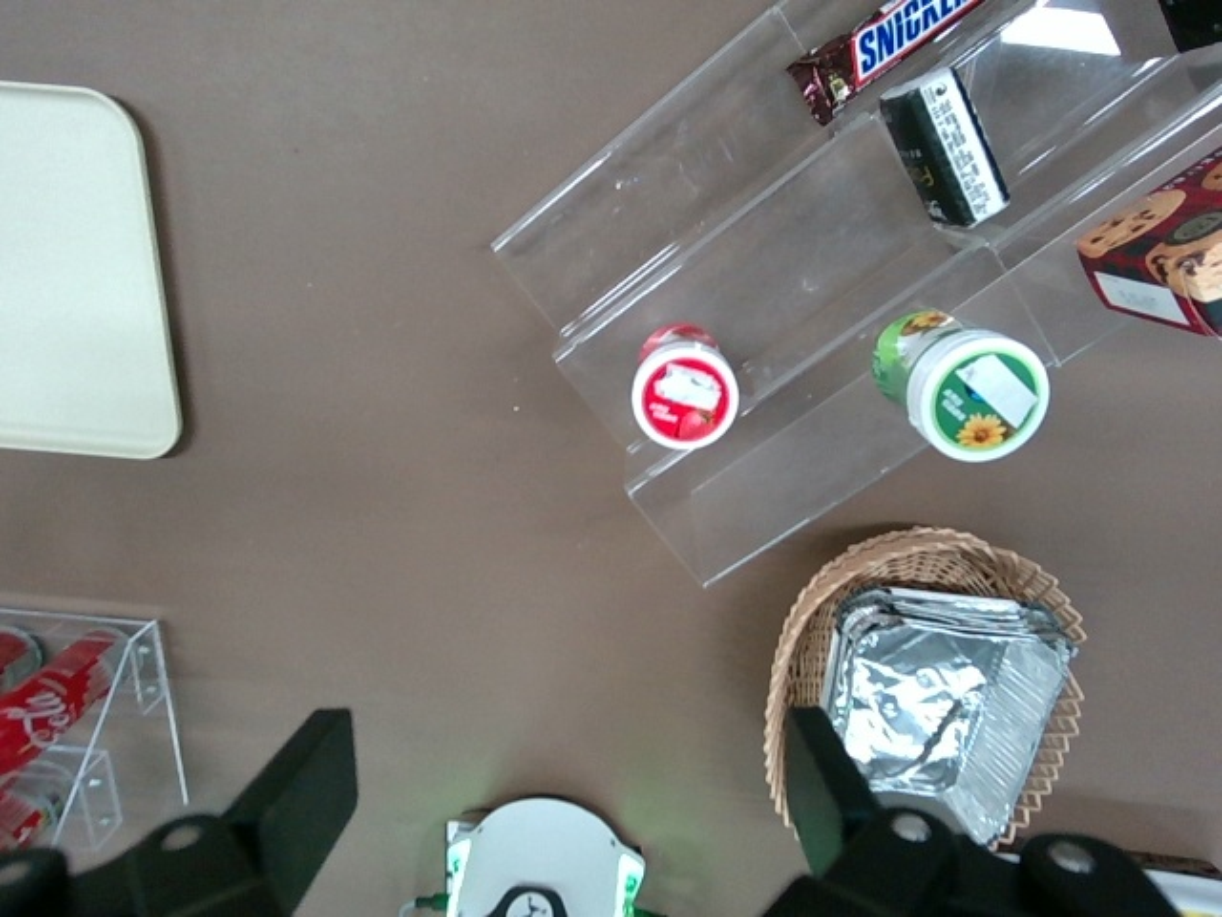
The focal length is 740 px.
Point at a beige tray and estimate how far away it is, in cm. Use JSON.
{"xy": [77, 268], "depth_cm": 54.1}
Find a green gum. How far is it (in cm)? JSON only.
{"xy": [959, 392], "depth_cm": 31.2}
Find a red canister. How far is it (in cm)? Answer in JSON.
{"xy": [684, 386], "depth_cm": 38.7}
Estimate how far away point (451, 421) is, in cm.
57.2
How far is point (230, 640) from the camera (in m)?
0.65
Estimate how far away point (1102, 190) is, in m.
0.37
